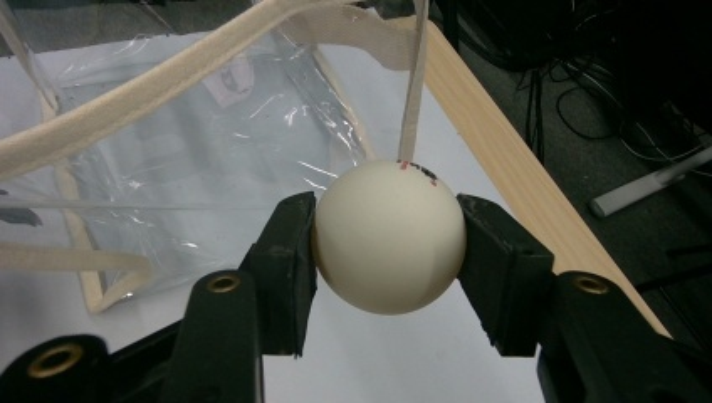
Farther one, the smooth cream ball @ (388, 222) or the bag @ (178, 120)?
The more distant is the bag.
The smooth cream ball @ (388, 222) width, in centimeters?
Approximately 3.5 cm.
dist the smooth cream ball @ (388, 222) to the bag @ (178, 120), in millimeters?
Close to 306 mm.
